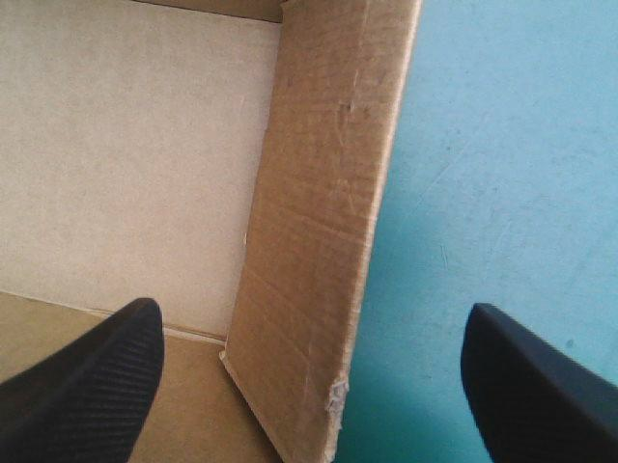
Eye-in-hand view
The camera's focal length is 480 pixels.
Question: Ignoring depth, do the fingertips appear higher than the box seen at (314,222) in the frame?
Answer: No.

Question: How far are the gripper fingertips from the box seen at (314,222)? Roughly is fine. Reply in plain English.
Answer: Estimated at 6 cm.

